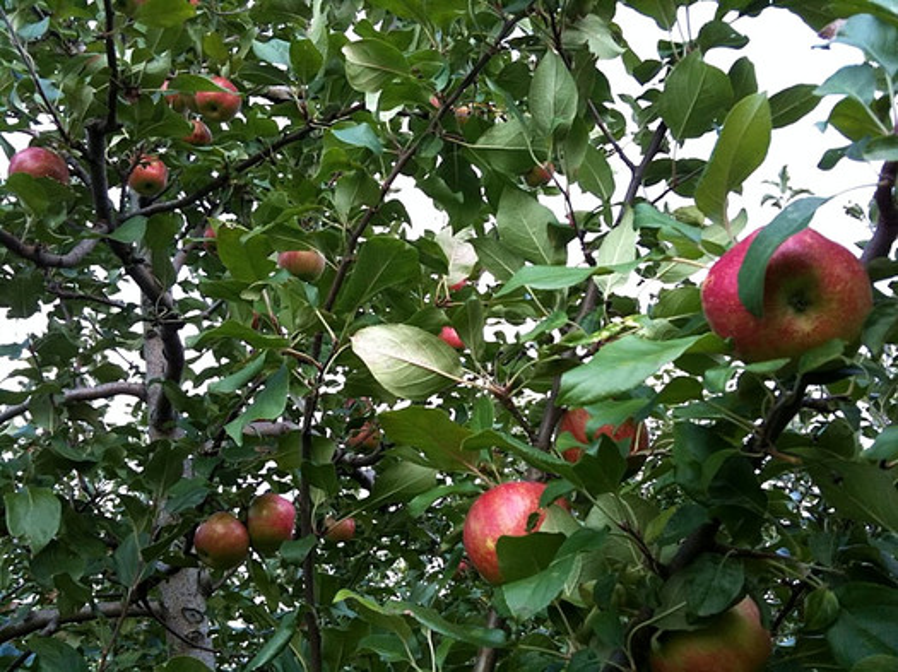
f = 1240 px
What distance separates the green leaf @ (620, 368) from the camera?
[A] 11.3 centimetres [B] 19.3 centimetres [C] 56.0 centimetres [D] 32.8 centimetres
[C]
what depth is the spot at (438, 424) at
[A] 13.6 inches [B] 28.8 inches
[B]
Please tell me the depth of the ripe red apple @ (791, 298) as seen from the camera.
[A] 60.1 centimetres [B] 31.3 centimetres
[A]
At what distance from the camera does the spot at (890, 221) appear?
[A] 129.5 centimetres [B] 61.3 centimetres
[B]
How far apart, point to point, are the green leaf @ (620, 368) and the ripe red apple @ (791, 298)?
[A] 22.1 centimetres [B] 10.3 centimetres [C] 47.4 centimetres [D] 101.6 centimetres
[B]
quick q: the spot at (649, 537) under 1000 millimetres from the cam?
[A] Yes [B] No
[A]
